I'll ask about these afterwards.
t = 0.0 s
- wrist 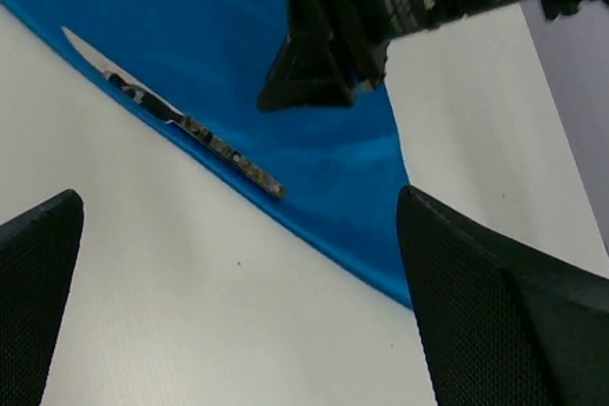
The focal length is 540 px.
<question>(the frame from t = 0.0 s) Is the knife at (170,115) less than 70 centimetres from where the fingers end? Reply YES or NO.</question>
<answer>YES</answer>
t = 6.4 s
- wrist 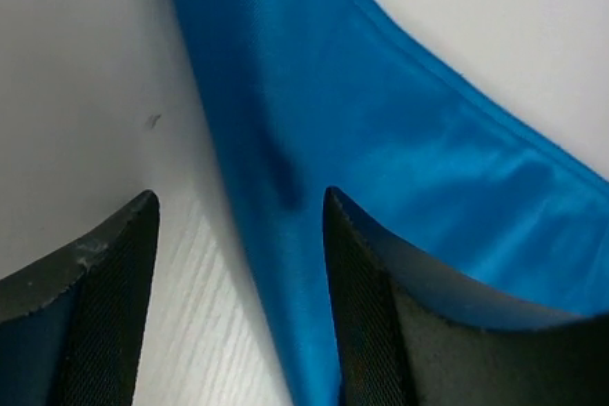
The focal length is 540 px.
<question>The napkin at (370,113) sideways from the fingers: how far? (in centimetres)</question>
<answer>Right 4.8 centimetres</answer>
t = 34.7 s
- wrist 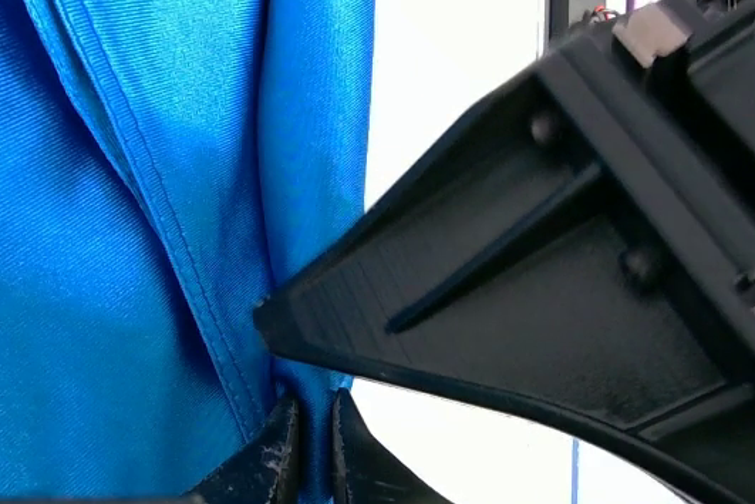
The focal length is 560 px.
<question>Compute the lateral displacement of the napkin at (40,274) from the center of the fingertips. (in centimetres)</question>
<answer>Left 5.7 centimetres</answer>
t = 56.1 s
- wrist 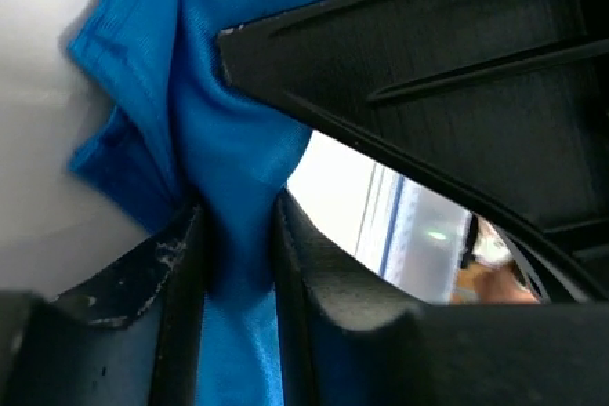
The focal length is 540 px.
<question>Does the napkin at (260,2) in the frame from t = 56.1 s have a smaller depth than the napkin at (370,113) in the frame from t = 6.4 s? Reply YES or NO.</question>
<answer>YES</answer>
